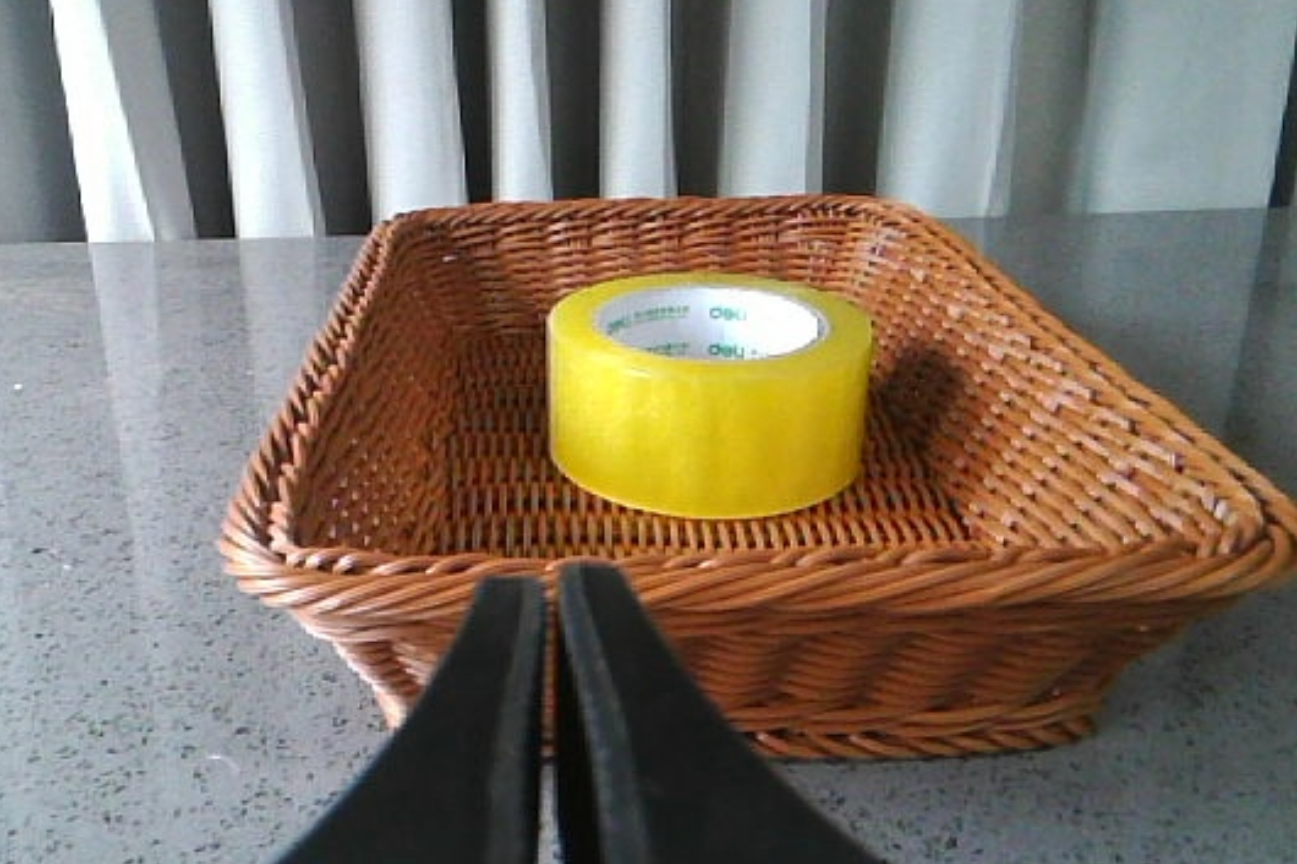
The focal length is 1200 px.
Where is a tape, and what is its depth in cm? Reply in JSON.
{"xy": [706, 392], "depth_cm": 37.2}
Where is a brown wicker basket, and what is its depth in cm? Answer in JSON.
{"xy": [1038, 522], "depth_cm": 35.1}
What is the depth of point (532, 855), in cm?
8.8
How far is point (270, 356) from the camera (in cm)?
57.4
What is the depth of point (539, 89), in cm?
75.9
